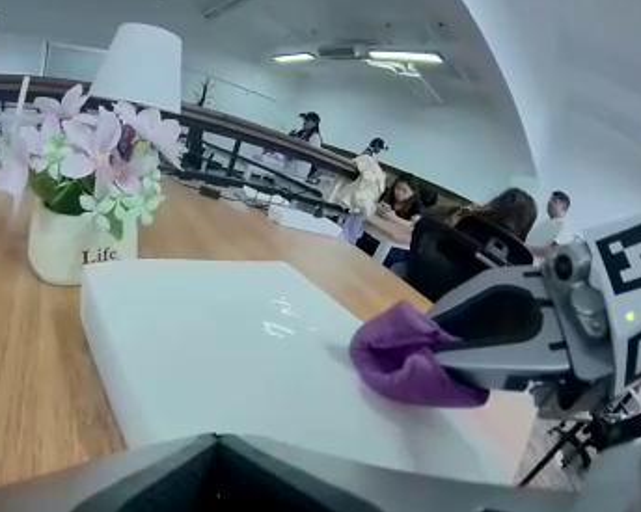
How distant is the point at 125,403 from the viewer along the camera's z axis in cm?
11.2

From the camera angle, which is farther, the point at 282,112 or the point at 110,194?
the point at 282,112

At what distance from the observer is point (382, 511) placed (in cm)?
4.9

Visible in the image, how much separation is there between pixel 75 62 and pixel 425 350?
608.1 cm

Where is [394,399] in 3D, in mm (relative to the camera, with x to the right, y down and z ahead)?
(60, 104, 204)

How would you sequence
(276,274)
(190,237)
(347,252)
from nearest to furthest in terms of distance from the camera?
(276,274) < (190,237) < (347,252)

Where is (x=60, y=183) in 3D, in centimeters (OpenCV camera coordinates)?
(-20.5, -7.0, 16.5)

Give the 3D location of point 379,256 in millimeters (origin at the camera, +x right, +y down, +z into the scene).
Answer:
(356, -2, 1797)

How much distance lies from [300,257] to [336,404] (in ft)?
1.40

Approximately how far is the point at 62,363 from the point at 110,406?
57 millimetres

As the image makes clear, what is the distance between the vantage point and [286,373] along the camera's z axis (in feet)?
0.58

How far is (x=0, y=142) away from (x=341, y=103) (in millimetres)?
6046

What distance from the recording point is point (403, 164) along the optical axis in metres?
4.97

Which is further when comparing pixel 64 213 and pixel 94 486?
pixel 64 213

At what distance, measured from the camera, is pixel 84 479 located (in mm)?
41

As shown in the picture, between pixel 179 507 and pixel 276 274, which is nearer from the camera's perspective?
pixel 179 507

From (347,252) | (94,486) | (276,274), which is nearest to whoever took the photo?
(94,486)

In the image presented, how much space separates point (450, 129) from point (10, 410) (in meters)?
5.43

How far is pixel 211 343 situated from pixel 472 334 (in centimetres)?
20.6

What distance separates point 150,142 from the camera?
0.22 metres

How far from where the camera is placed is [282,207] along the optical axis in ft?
2.73

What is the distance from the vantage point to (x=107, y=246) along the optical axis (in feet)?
0.75

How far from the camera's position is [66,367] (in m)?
0.14
